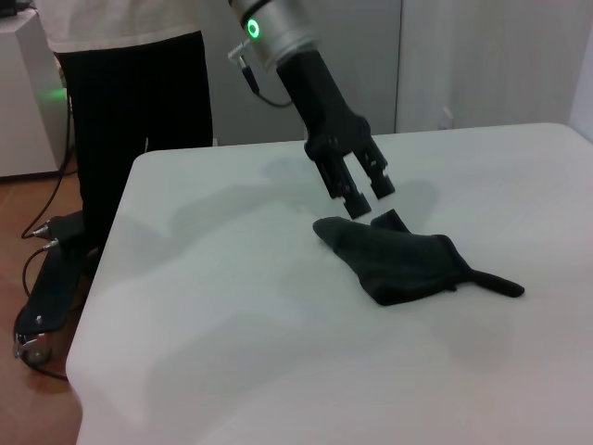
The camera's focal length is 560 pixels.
The spot at pixel (89,300) lies at a distance from the rag at (408,264) of about 28 centimeters.
Relative to the camera, the rag at (408,264) sits at a depth of 50 centimeters.
In camera coordinates, the spot at pixel (578,87) has a depth of 75 centimeters.
The spot at pixel (95,375) and the spot at pixel (578,87) are 68 centimeters apart.
The nearer to the camera, of the spot at pixel (89,300) and the spot at pixel (222,417), is the spot at pixel (222,417).
The spot at pixel (222,417) and the spot at pixel (532,257) sit about 33 centimeters from each other.
Out of the spot at pixel (157,405) and the spot at pixel (532,257), the one further from the camera is the spot at pixel (532,257).
The distance separating the spot at pixel (397,108) and the spot at pixel (157,405) is roughly 163 centimeters.
